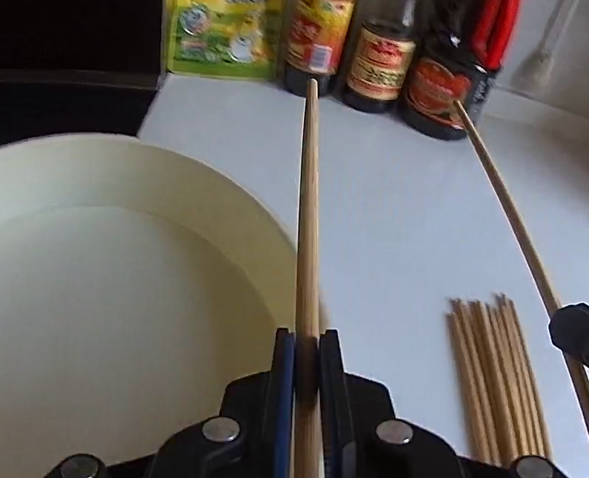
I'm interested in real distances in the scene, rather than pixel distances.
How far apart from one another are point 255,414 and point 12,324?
0.223 meters

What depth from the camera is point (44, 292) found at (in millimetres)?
255

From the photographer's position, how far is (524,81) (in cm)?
54.2

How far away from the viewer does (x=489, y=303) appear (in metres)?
0.346

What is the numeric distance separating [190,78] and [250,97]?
0.079m

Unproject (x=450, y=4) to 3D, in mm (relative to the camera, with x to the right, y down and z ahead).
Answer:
(160, -242, 403)

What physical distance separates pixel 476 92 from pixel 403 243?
0.691ft

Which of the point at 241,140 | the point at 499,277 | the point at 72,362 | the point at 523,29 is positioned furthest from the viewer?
the point at 523,29

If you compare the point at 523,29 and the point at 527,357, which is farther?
the point at 523,29

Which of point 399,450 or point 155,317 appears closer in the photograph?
point 399,450

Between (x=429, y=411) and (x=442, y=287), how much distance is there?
4.32 inches

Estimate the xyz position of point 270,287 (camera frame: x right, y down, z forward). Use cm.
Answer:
(-1.4, 2.9, 27.3)

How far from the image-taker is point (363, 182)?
1.382ft

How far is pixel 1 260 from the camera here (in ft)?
0.858

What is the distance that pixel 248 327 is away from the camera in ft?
0.886

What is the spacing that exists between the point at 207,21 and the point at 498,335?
437 mm

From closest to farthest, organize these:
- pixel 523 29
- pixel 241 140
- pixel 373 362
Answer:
pixel 373 362
pixel 241 140
pixel 523 29

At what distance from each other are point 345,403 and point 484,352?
0.263 meters

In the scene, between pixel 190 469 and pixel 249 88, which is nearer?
pixel 190 469

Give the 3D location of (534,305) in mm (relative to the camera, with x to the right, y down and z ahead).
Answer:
(209, 59, 354)

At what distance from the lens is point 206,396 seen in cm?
23.6

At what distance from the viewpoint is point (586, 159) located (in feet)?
1.834

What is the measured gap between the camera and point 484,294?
0.352m
